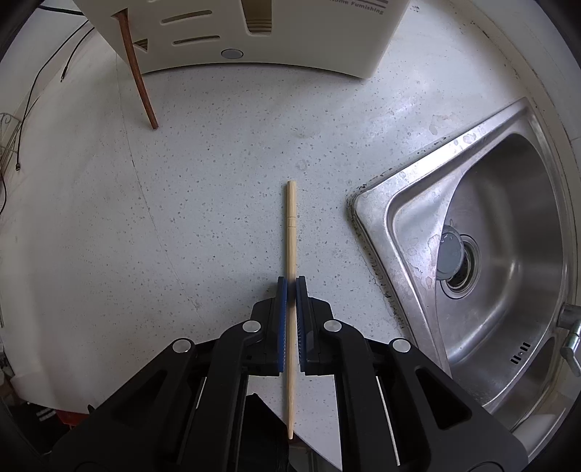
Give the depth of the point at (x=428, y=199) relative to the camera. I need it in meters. 0.139 meters
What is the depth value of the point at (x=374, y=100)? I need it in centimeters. 13.5 centimeters
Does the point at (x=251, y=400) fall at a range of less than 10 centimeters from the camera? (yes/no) no
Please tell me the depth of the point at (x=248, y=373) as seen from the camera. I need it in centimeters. 6.7 centimeters
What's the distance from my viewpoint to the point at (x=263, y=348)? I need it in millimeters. 72 millimeters
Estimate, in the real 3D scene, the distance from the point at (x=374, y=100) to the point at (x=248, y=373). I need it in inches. 7.0 inches
